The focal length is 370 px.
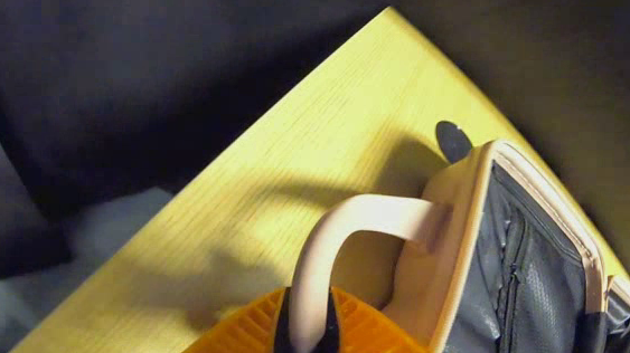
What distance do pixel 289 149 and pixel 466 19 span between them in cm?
25.2

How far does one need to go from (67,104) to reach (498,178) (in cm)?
45.9

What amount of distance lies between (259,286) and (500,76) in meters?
0.35

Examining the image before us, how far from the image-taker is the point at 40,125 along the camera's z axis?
0.34 meters

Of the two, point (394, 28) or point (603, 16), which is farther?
point (394, 28)

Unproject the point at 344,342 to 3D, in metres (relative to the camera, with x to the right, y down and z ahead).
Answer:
(0.009, 0.059, 0.101)

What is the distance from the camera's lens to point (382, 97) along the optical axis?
1.000 feet

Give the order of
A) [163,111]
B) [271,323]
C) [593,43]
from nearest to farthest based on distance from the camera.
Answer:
[271,323], [593,43], [163,111]

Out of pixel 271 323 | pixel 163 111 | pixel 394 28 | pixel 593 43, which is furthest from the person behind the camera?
pixel 163 111

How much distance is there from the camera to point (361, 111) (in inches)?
11.23

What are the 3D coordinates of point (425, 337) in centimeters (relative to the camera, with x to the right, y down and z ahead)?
(5.0, 8.5, 14.3)

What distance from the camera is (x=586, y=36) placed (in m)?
0.23

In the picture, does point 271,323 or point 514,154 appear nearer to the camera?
point 271,323

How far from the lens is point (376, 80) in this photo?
31.0 centimetres

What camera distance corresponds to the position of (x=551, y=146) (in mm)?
388

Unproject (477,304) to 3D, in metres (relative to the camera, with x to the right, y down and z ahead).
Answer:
(0.102, 0.096, 0.200)

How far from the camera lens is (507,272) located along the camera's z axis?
0.735 feet

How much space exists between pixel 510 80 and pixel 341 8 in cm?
22.3

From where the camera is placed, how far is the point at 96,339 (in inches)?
5.32

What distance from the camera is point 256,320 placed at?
113 millimetres

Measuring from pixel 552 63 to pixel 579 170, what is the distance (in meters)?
0.19

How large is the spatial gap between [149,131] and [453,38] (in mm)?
422

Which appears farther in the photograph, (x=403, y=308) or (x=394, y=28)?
(x=394, y=28)
